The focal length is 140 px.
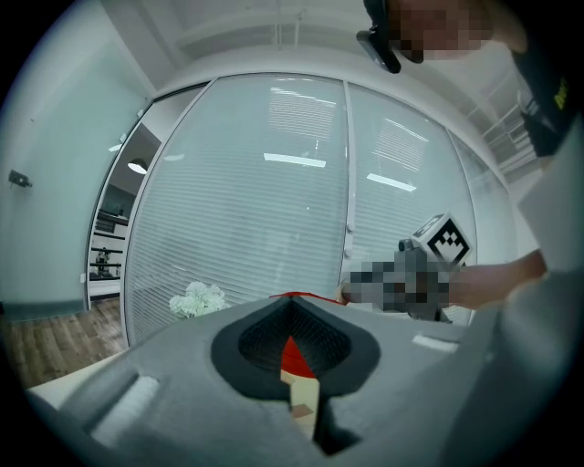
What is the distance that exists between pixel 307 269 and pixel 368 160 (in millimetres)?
591

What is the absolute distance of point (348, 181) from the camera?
21.53 inches

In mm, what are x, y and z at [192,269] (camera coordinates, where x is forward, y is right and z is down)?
(487, -402, 156)

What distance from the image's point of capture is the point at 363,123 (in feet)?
2.044

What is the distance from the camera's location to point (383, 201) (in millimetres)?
541

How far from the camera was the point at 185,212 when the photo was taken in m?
0.525

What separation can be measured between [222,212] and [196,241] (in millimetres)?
164

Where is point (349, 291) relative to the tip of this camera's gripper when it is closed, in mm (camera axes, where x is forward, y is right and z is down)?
(84, 84, 40)

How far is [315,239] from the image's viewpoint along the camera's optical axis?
51.5 cm

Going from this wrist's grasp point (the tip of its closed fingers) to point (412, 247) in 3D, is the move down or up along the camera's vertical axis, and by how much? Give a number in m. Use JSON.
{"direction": "up", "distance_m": 0.028}

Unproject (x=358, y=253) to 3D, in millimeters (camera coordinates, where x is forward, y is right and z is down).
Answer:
(501, 263, 84)

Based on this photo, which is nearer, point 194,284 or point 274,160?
point 194,284

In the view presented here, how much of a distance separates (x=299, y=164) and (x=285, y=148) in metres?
0.115

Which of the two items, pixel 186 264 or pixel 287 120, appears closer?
pixel 186 264

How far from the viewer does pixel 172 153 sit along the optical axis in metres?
0.578

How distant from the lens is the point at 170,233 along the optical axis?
0.507 m

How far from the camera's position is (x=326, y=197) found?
1.785ft

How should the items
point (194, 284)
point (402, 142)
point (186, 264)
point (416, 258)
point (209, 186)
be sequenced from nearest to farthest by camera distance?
point (416, 258)
point (194, 284)
point (186, 264)
point (209, 186)
point (402, 142)

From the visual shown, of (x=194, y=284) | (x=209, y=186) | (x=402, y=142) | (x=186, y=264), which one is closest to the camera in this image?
(x=194, y=284)

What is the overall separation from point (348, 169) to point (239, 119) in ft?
2.129

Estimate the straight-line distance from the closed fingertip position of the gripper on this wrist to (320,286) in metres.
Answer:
0.418

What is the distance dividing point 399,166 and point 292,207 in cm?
62.3

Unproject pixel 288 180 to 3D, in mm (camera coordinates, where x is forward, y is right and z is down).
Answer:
(554, -8, -216)

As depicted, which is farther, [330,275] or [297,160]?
[297,160]

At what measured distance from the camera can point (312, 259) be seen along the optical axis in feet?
1.647

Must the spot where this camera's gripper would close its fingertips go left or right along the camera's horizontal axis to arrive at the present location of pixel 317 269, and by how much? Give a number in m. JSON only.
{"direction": "right", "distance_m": 0.090}

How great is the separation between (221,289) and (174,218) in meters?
0.390
